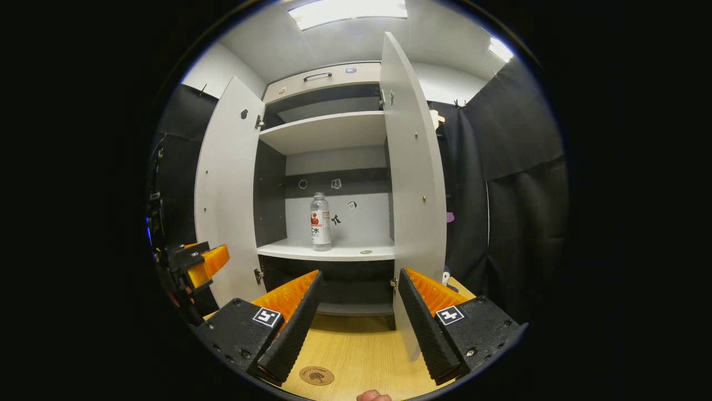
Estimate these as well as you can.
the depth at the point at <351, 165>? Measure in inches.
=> Roughly 27.7 in.
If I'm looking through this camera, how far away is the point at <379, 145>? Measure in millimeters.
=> Roughly 664 mm from the viewpoint.
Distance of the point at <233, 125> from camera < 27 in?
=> yes
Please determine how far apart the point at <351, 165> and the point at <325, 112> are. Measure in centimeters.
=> 30.7 cm
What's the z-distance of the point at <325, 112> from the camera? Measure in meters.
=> I'd estimate 0.593 m.
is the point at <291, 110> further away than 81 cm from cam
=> no
